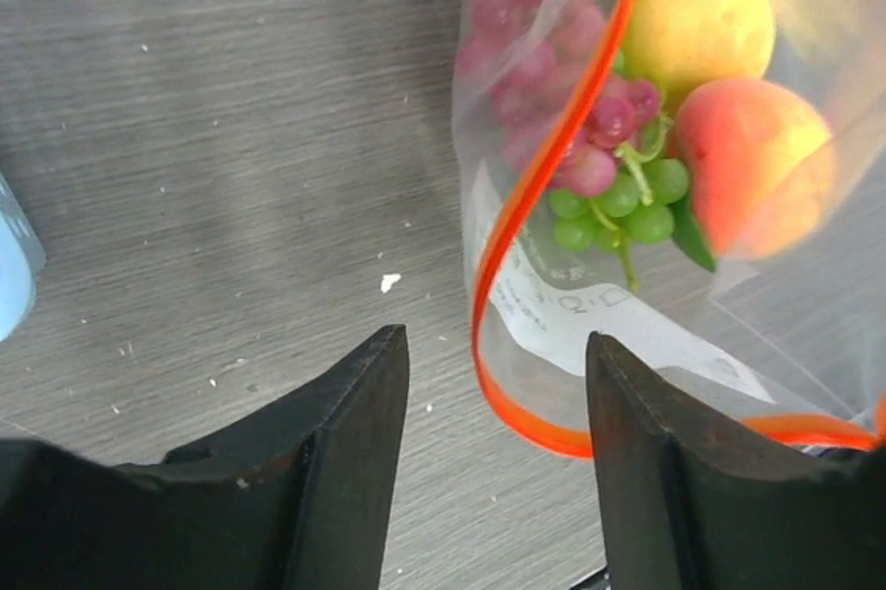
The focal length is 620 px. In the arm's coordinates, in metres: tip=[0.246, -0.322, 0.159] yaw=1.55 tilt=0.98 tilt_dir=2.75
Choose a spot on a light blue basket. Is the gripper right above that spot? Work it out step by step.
Light blue basket: pixel (22, 257)
Going straight down, the gripper lands at: (346, 309)
Gap right in the picture ≈ -0.101 m
Gap up in the picture ≈ 0.019 m
Picture right, in the arm's axes = (cos(yaw), sin(yaw)) = (cos(1.55), sin(1.55)) = (0.021, 1.000)
Picture up, in the arm's axes = (-sin(yaw), cos(yaw)) = (-1.000, 0.021)
Move = gap right · picture right + gap up · picture up = -0.101 · (0.021, 1.000) + 0.019 · (-1.000, 0.021) = (-0.021, -0.101) m
Goal = tip + move = (0.246, -0.322) + (-0.021, -0.101) = (0.225, -0.423) m
Length of the move = √((-0.021)² + (-0.101)²) = 0.103 m
Lined up (within 0.02 m)? 0.103 ≥ 0.02, so no
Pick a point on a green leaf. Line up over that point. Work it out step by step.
Green leaf: pixel (686, 236)
Going straight down, the gripper lands at: (346, 309)
Gap right in the picture ≈ 0.124 m
Gap up in the picture ≈ 0.033 m
Picture right, in the arm's axes = (cos(yaw), sin(yaw)) = (cos(1.55), sin(1.55)) = (0.021, 1.000)
Picture up, in the arm's axes = (-sin(yaw), cos(yaw)) = (-1.000, 0.021)
Move = gap right · picture right + gap up · picture up = 0.124 · (0.021, 1.000) + 0.033 · (-1.000, 0.021) = (-0.030, 0.125) m
Goal = tip + move = (0.246, -0.322) + (-0.030, 0.125) = (0.216, -0.197) m
Length of the move = √((-0.030)² + 0.125²) = 0.129 m
Already lined up (within 0.02 m)? 0.129 ≥ 0.02, so no
